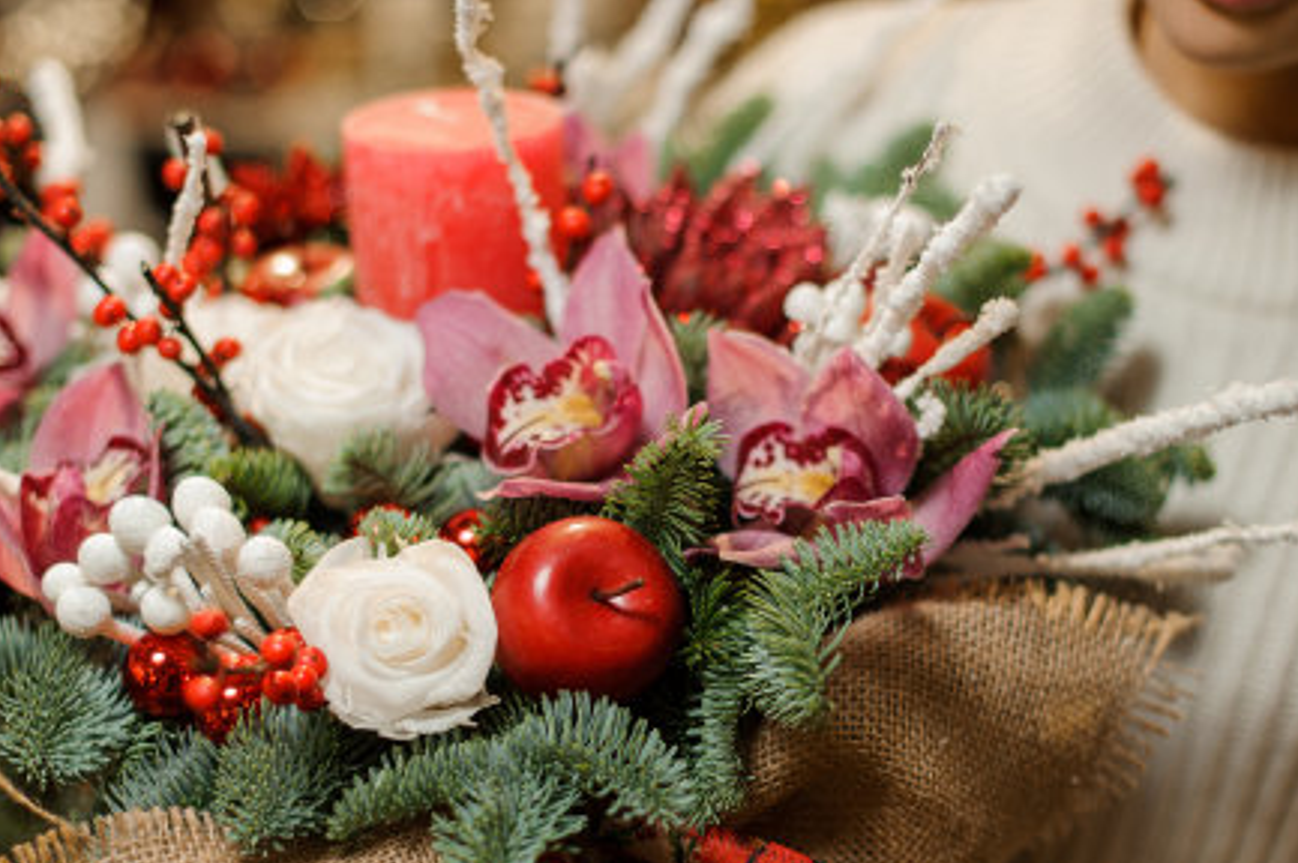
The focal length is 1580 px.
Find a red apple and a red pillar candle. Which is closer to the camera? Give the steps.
Red apple: pixel (586, 609), depth ≈ 44.5 cm
Red pillar candle: pixel (445, 196), depth ≈ 56.5 cm
Depths: 44.5 < 56.5
Closer: red apple
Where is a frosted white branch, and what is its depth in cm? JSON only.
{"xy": [1248, 409], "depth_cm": 46.5}
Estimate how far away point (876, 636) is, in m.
0.489
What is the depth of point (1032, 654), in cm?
50.6
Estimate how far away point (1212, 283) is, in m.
0.696
